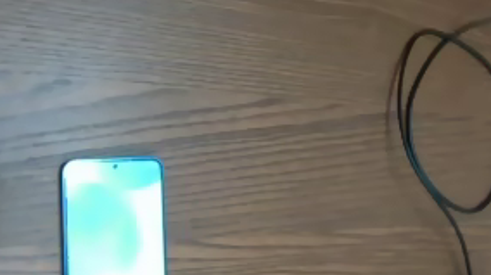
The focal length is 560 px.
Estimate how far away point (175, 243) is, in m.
0.442
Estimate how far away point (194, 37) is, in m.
0.466
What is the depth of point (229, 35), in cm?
48.4
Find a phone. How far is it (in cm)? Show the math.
Position in the image: (111, 187)
Edges: (62, 273), (164, 270)
Apparent span = sqrt((164 - 62)^2 + (273 - 270)^2) = 102 px
True span: about 7.4 cm
Depth = focal length * true span / apparent span = 560 * 7.4 / 102 = 40.6 cm
